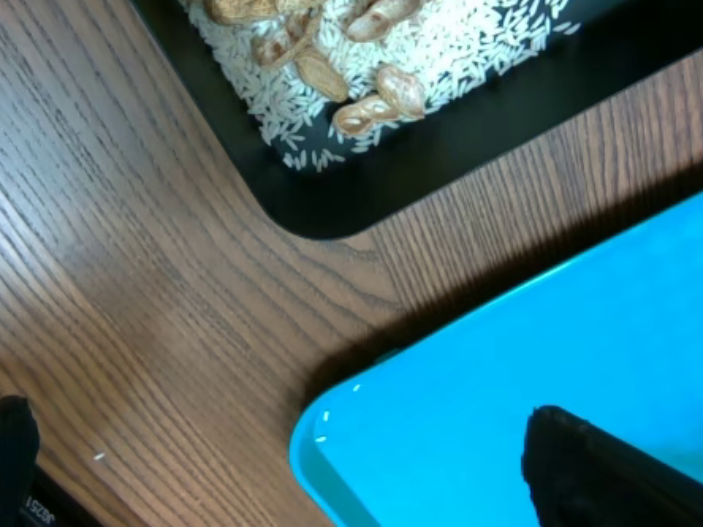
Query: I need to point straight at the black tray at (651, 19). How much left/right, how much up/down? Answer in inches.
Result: You'd go 4.9 inches to the right and 2.5 inches up.
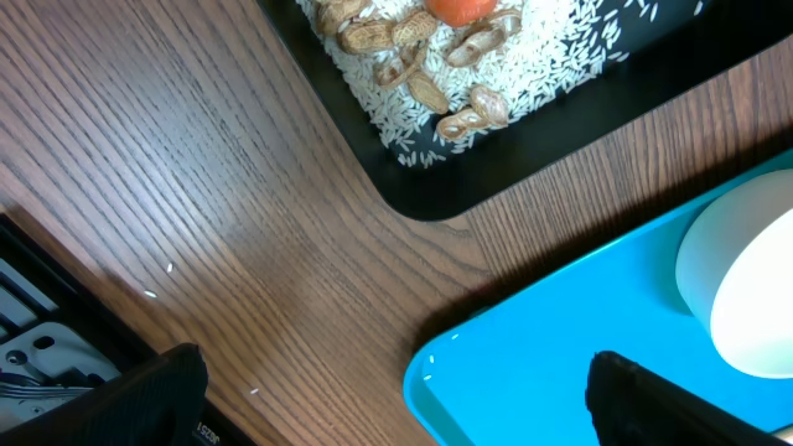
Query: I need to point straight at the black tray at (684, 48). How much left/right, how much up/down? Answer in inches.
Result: You'd go 4.9 inches to the right and 2.5 inches up.
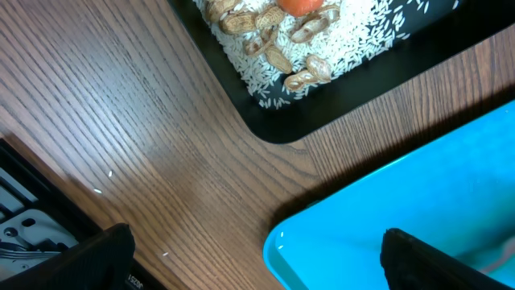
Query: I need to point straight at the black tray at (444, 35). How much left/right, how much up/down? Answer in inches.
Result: You'd go 4.8 inches to the right and 2.5 inches up.
